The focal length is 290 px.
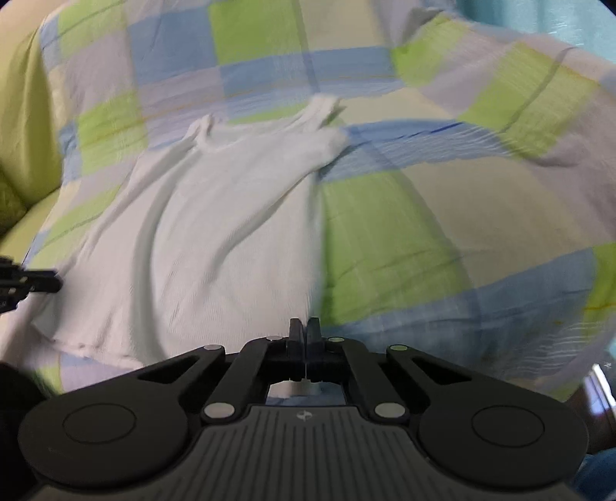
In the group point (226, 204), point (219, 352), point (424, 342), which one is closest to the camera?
point (219, 352)

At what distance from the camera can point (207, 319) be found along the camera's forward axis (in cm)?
20.3

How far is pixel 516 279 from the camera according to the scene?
199 mm

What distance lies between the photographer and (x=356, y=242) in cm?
23.1

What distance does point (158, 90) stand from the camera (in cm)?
45.6

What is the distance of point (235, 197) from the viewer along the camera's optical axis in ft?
0.938

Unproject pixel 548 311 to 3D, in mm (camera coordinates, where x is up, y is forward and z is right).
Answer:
(-43, 201, 225)

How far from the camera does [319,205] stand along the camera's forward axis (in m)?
0.255

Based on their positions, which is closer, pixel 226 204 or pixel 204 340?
pixel 204 340

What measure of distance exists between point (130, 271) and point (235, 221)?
11.8cm

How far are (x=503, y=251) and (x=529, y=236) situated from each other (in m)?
0.043

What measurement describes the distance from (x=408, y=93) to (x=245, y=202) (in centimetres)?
42.1

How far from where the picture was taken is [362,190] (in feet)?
0.891

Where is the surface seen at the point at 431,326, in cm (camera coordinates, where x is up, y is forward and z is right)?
(-4.3, 19.2, 8.8)

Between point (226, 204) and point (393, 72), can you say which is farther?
point (393, 72)

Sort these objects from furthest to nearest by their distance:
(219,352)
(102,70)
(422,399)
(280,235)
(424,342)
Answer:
(102,70) > (280,235) > (424,342) > (219,352) > (422,399)

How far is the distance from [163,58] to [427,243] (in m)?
0.602

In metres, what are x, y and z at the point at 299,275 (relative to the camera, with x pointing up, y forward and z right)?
(-0.007, 0.210, -0.007)

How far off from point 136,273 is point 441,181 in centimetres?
31.8

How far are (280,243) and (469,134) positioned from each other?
12.00 inches

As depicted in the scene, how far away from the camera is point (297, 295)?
0.201m

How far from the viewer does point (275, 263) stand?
22.0 cm

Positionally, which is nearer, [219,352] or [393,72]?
[219,352]
